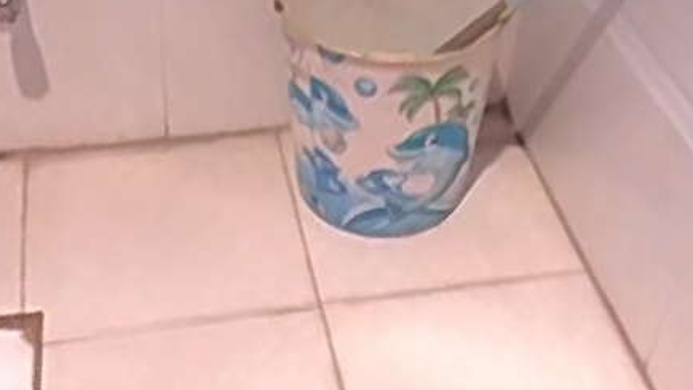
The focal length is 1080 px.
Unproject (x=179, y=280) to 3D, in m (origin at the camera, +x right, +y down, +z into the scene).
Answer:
(-0.183, 0.094, 1.186)

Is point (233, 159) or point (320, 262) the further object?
point (233, 159)

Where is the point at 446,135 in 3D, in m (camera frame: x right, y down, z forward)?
(0.111, -0.067, 1.195)

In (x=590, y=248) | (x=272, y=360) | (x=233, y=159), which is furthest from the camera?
(x=233, y=159)

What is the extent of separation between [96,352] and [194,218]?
0.671ft

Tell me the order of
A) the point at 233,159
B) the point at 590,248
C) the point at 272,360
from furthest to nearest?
the point at 233,159 → the point at 590,248 → the point at 272,360

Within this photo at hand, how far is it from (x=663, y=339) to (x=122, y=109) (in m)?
0.705

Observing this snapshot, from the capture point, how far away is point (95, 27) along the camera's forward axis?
50.15 inches

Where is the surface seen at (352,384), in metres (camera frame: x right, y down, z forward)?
(0.006, 0.191, 1.087)

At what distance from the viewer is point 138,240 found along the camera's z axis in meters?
1.231

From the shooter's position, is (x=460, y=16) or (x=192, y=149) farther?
(x=192, y=149)

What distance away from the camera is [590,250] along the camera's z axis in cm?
122.8

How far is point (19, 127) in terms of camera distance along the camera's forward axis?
1.329m

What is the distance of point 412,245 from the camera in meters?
1.265

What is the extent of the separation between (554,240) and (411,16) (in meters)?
0.322

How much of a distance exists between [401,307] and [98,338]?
12.70 inches

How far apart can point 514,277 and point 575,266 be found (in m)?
0.072

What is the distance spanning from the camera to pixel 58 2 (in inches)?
48.71

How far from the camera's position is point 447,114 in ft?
3.741

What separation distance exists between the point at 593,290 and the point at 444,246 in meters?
0.179

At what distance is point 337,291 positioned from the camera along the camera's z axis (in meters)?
1.205

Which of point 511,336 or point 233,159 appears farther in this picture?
point 233,159

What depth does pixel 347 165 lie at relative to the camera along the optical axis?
1190mm
